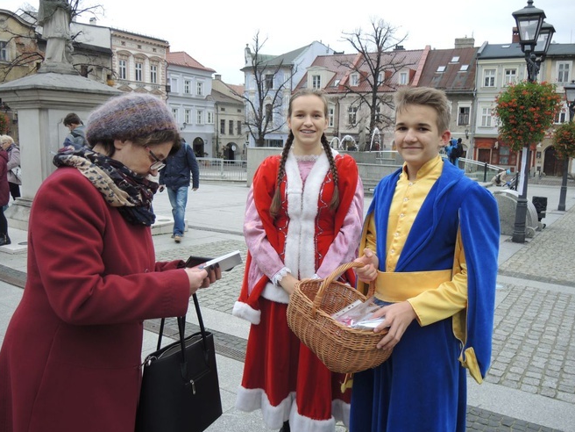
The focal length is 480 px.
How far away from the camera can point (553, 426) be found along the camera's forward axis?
3.29m

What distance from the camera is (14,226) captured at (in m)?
9.24

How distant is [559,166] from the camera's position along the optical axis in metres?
42.1

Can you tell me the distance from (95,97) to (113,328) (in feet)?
25.9

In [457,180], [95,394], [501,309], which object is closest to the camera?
[95,394]

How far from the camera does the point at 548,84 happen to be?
11275 millimetres

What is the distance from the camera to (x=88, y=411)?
5.51ft

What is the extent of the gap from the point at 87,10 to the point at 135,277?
33.0 m

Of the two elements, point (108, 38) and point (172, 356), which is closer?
point (172, 356)

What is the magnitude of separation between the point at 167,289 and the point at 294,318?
655 mm

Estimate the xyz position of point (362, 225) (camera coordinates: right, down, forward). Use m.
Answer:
(0.43, 0.05, 2.78)

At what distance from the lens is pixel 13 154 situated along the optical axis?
10.1m

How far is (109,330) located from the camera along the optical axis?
172 cm

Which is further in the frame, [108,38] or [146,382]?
[108,38]

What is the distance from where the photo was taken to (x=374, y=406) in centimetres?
224

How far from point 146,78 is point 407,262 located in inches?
2011

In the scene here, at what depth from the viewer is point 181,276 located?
173 cm

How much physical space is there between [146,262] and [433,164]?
1.31 meters

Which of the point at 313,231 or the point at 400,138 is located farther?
the point at 313,231

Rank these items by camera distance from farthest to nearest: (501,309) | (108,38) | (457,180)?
(108,38) → (501,309) → (457,180)

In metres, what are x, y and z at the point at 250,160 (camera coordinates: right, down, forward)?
(-1.56, -2.33, 20.17)

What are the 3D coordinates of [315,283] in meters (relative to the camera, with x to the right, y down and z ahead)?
(0.13, 0.32, 2.33)

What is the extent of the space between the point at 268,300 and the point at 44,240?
1.48 m
